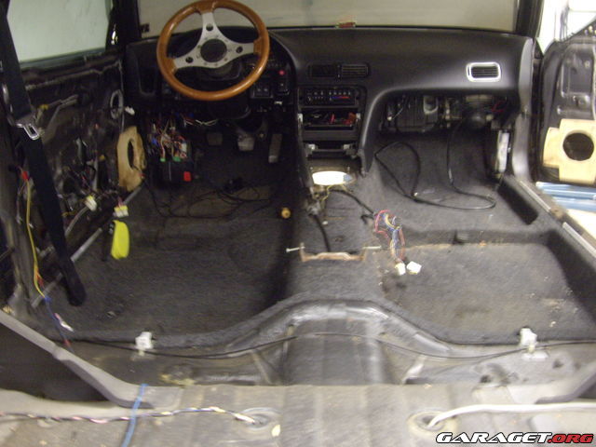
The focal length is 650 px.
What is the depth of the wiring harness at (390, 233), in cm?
192.0
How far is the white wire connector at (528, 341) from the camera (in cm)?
132.0
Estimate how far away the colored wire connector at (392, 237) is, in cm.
192.0
